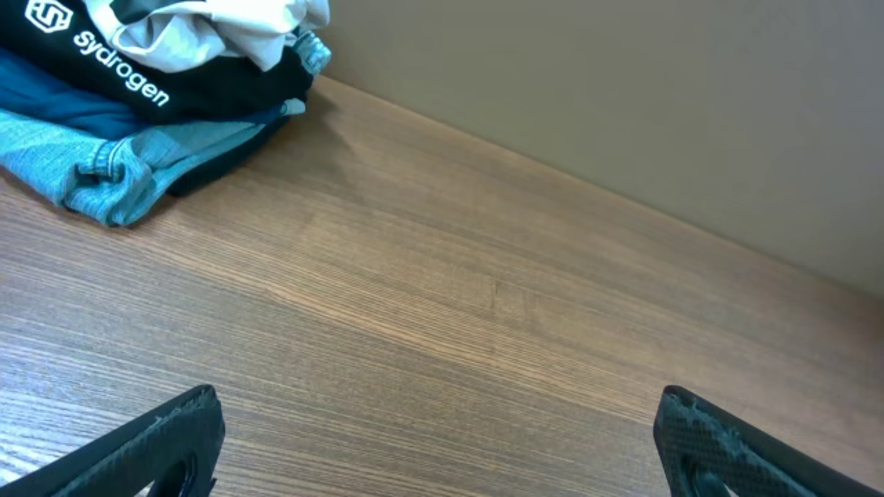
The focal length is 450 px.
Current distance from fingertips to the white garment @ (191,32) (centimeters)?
30.3 centimeters
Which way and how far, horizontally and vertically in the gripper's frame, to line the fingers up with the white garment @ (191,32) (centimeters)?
16.2 centimeters to the left; 7.2 centimeters up
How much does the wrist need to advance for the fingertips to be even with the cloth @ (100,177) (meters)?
0.199 meters
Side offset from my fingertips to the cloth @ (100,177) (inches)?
8.5 inches to the left
